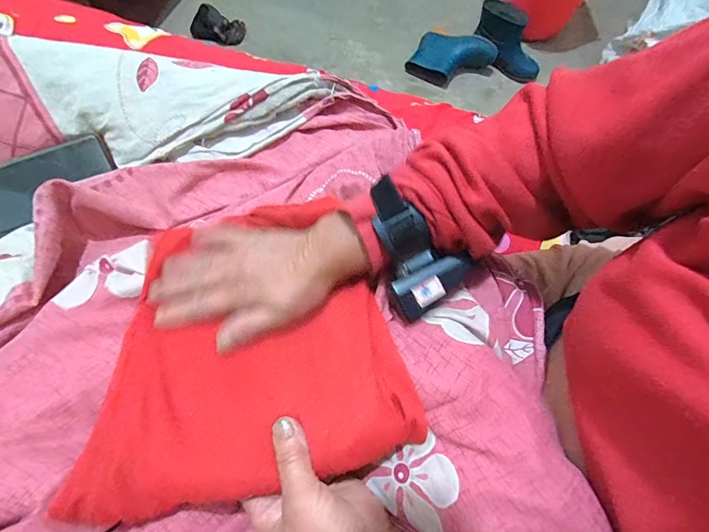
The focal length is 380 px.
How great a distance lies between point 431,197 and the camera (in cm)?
26.9

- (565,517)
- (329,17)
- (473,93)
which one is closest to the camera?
(565,517)

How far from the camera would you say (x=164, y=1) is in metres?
1.192

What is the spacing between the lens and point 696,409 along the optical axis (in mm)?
165

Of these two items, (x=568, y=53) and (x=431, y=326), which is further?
(x=568, y=53)

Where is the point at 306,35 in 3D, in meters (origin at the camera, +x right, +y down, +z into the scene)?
(-0.159, -0.755, 1.249)

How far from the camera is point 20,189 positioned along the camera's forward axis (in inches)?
17.17

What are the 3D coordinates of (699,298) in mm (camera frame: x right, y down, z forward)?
(160, 15, 177)

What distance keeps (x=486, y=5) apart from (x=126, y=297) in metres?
1.201

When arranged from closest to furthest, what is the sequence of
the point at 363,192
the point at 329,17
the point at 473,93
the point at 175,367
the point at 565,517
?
the point at 565,517 < the point at 175,367 < the point at 363,192 < the point at 473,93 < the point at 329,17

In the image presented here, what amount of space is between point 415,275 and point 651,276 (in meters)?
0.144

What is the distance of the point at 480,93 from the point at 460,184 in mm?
1060

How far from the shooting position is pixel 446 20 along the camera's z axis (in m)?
1.346

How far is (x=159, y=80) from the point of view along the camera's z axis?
1.468 ft

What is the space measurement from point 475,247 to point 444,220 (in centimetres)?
3.7

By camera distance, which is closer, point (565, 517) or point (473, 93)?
point (565, 517)

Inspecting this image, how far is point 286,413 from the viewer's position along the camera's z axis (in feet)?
0.874

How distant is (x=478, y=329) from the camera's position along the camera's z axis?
0.293 metres

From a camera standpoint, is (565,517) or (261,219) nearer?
(565,517)

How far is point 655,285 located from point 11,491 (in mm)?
384

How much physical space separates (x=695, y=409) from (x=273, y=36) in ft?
4.571

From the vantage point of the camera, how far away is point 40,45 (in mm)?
429

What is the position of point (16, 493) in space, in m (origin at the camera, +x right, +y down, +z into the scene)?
(-0.205, 0.138, 0.230)
